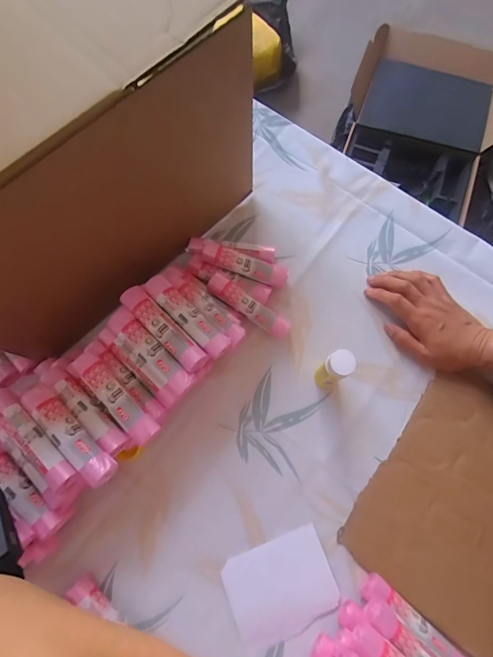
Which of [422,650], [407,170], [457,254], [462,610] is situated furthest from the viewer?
[407,170]

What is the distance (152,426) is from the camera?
0.393 metres

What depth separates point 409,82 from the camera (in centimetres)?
111.7

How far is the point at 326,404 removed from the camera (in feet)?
1.572

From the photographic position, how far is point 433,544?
1.417ft

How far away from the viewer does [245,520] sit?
1.456 feet

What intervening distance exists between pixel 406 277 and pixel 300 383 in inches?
7.98

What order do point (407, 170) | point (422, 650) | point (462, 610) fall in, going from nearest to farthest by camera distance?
point (422, 650) → point (462, 610) → point (407, 170)

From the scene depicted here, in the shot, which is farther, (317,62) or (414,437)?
(317,62)

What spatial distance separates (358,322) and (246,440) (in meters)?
0.222

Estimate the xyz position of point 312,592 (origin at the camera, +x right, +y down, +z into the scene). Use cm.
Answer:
(7.5, 30.1, 42.0)

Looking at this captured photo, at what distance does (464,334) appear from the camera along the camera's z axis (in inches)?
18.34

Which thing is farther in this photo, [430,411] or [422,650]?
[430,411]

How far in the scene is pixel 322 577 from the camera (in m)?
0.424

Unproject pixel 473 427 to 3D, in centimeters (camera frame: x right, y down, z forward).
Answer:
(28.9, 12.6, 46.8)

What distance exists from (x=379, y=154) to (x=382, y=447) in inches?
36.13

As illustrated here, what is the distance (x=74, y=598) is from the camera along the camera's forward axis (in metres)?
0.396

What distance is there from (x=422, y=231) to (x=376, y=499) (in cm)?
37.9

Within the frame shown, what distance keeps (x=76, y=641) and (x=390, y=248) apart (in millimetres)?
537

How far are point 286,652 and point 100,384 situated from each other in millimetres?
366

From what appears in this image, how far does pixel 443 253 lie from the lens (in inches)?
21.08

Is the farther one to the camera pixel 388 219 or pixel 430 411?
pixel 388 219

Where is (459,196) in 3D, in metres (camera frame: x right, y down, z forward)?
(0.598, -0.370, 1.033)
